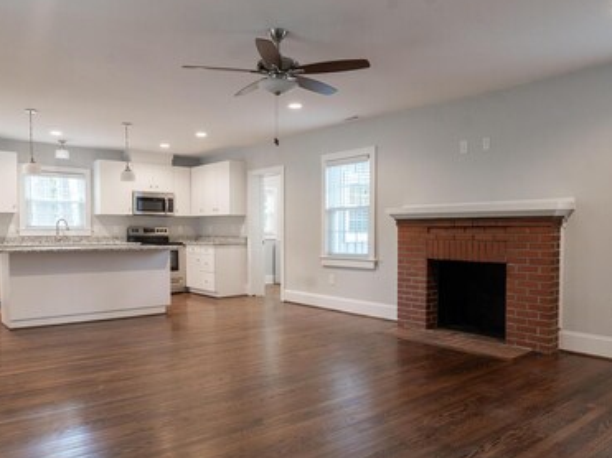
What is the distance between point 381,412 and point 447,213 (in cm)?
263

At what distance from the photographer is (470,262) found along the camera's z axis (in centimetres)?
544

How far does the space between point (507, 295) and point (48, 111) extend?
5350 millimetres

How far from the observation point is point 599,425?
2.79 metres

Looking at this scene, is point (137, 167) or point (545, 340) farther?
point (137, 167)

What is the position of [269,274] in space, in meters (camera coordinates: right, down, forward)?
(-0.73, 0.93, 10.13)

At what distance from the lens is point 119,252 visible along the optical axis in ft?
20.1

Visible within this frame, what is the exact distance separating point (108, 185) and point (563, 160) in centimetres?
668

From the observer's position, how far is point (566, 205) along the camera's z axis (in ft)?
14.6

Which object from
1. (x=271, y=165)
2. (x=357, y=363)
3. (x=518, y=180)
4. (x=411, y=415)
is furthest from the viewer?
(x=271, y=165)

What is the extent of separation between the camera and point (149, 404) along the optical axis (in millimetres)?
3122

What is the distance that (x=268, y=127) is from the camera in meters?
6.83

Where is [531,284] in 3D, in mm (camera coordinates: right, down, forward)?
(2047, 507, 4548)

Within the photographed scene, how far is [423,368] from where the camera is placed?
3.94 meters

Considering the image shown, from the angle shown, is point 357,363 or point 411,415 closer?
point 411,415

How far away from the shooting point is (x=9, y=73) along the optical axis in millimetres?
4433

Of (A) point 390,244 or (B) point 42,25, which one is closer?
(B) point 42,25

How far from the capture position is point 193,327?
5.62 meters

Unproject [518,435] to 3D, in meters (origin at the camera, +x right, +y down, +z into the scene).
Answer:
(1.14, 1.11, 2.65)

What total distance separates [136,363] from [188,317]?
7.21 feet

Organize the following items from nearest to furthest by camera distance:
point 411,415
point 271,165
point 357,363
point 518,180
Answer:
point 411,415
point 357,363
point 518,180
point 271,165

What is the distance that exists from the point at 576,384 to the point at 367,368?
1.49 metres

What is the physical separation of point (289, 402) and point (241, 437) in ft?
1.89
